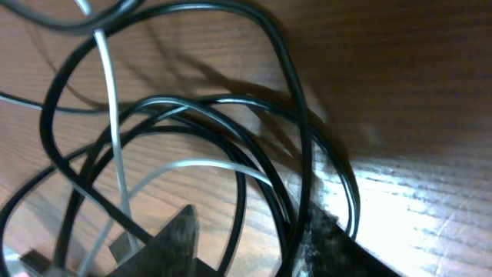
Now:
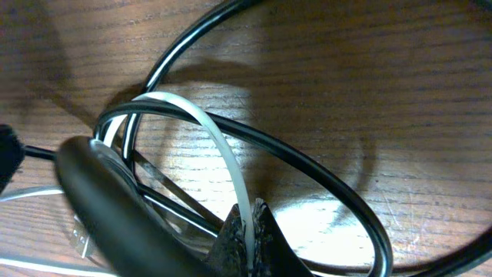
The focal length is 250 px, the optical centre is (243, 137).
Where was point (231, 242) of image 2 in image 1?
on the gripper
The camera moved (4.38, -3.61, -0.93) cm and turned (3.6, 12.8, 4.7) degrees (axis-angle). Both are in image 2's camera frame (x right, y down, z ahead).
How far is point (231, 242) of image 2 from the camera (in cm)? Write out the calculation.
Match in image 1: it moves with the camera, so can't triangulate
Depth by eye ≈ 6.7 cm
